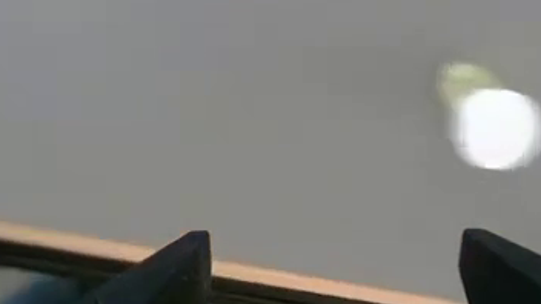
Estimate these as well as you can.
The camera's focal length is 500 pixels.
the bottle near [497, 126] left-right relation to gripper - Right
